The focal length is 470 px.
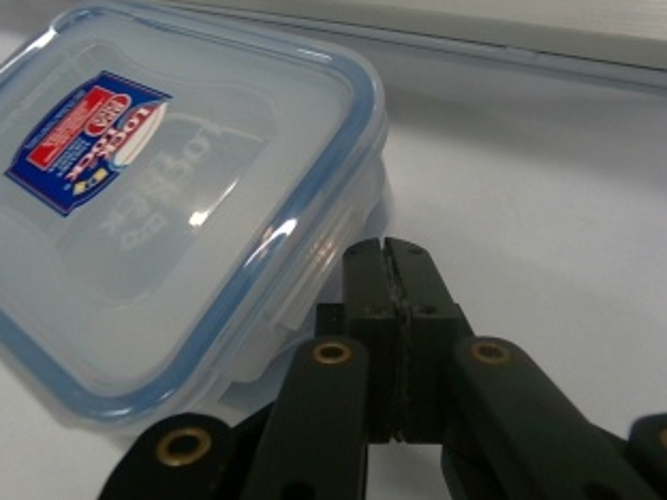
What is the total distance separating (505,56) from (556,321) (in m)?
0.09

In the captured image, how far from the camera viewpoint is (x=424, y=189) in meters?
0.14

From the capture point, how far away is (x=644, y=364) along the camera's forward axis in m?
0.11

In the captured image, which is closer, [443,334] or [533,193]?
[443,334]

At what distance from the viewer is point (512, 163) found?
0.14 metres

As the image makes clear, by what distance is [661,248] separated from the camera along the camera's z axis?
116 millimetres

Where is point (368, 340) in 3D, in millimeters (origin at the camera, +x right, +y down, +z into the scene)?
(6, 15, 76)

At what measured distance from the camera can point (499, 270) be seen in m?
0.12

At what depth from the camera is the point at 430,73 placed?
0.16 metres

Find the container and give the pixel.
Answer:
[135,210]

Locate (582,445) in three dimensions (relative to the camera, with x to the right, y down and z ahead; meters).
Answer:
(0.028, 0.022, 0.050)

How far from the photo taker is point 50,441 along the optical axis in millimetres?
140

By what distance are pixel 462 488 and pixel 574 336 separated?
63 mm

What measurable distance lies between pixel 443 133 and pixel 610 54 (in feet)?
0.17

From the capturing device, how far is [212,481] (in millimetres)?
49

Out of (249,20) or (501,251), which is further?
(249,20)

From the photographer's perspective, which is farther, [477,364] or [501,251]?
[501,251]

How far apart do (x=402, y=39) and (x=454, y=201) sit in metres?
0.07
